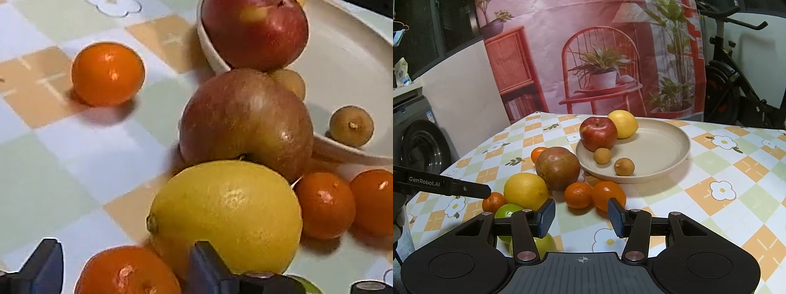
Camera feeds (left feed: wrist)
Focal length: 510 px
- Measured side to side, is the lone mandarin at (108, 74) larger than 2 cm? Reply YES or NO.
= YES.
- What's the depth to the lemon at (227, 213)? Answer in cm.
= 19.3
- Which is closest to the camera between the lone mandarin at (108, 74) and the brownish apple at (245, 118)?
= brownish apple
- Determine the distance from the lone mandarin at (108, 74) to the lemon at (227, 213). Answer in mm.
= 109
